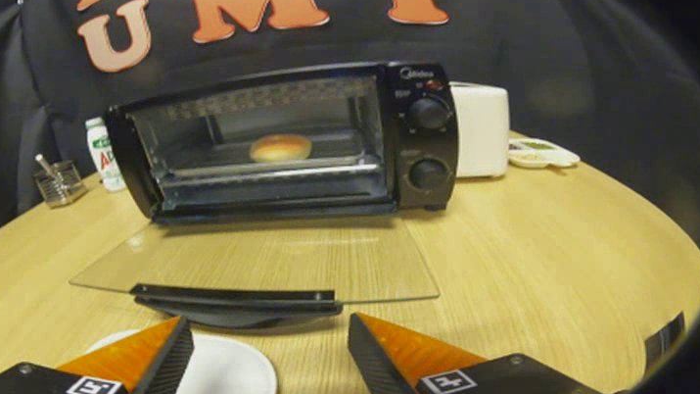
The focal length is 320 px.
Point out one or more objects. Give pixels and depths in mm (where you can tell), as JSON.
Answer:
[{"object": "small dish", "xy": [541, 154]}, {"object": "black toaster oven", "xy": [426, 140], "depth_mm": 294}, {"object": "white appliance", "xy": [483, 129], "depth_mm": 390}, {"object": "wooden table", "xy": [563, 268]}, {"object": "small glass jar", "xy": [58, 181]}, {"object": "round golden bun", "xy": [281, 146], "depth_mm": 361}]

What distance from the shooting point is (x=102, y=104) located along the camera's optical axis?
2.571 ft

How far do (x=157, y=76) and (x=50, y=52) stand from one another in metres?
0.511

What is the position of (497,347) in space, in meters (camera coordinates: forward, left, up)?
(0.171, -0.108, -0.110)

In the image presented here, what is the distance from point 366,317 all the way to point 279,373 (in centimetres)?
7.8

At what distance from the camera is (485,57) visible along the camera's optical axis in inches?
29.63

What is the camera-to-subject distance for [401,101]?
275 millimetres

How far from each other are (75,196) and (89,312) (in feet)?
1.692

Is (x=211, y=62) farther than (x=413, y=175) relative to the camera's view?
Yes

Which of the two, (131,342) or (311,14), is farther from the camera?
(311,14)

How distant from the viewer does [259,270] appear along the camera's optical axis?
0.897ft

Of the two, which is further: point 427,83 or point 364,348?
point 427,83

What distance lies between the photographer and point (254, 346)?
0.603ft

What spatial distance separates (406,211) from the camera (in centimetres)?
36.2

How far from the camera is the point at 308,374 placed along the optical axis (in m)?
0.164

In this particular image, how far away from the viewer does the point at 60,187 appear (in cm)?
48.1

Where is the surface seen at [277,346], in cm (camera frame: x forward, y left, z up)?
(18.5, 4.3, -11.5)

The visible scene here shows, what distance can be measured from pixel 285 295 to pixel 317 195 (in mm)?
169
